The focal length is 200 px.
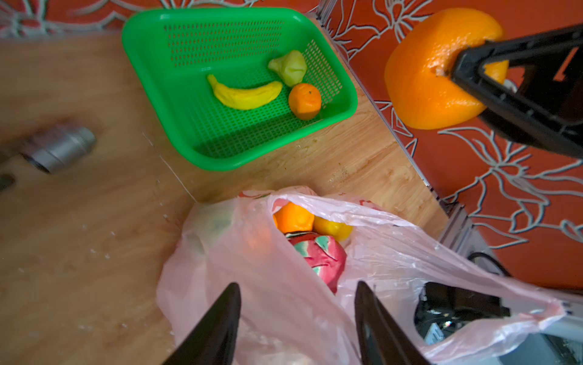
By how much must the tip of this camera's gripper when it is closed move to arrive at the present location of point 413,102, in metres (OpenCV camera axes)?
(0.099, -0.108, 0.075)

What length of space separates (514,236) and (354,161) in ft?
1.640

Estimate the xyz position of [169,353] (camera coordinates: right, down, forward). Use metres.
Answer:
(-0.166, 0.219, 0.270)

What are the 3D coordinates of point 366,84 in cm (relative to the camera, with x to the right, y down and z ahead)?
(24.5, -29.1, 69.1)

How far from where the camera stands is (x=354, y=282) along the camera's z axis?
1.085ft

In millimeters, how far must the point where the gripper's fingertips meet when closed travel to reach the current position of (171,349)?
293

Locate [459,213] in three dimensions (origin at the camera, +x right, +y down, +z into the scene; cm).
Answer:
(50.4, 10.5, 62.2)

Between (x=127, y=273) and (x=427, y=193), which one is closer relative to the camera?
(x=127, y=273)

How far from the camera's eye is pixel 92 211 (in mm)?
287

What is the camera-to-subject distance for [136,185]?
31.8cm

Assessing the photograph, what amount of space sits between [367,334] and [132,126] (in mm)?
423

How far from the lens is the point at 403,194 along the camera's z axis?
552 mm

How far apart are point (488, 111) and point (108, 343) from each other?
1.552 feet

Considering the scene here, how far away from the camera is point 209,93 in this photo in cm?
41.9

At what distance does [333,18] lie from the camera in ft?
2.235

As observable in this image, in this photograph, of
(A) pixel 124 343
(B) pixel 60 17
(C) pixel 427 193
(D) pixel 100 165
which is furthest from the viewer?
(C) pixel 427 193

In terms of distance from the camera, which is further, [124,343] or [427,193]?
[427,193]

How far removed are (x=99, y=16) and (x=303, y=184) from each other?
46.8cm

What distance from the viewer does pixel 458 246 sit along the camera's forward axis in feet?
1.864

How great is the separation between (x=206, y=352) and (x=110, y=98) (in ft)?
1.432

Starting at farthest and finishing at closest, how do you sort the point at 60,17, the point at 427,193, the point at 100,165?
the point at 427,193 → the point at 60,17 → the point at 100,165

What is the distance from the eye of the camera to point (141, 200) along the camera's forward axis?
0.314 meters

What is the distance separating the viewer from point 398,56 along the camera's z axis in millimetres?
174

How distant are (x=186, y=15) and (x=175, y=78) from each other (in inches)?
4.15

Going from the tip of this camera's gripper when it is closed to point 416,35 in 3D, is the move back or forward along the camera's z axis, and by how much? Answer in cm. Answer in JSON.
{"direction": "forward", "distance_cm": 6.8}

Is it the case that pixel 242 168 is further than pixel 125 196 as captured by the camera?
Yes

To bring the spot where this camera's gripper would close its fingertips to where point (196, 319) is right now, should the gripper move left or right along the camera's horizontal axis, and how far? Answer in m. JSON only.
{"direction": "left", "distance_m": 0.110}
